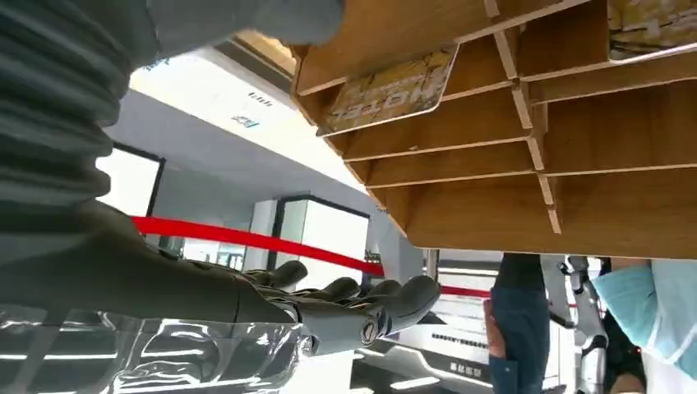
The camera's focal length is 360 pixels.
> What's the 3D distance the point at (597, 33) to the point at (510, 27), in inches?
1.3 inches
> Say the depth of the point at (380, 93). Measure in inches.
5.6 inches
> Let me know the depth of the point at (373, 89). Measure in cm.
14.8 centimeters
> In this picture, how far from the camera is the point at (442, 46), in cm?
13.7 centimeters
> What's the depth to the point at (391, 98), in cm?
13.5 centimeters
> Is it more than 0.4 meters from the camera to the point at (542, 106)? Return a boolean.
false
